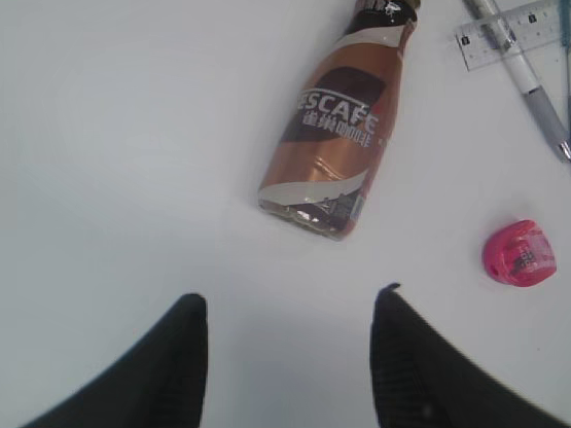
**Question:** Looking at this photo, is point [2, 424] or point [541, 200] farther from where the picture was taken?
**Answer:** Point [541, 200]

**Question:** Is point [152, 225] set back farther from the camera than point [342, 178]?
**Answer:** Yes

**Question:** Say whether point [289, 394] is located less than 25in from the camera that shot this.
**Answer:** Yes

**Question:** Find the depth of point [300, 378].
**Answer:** 12.4in

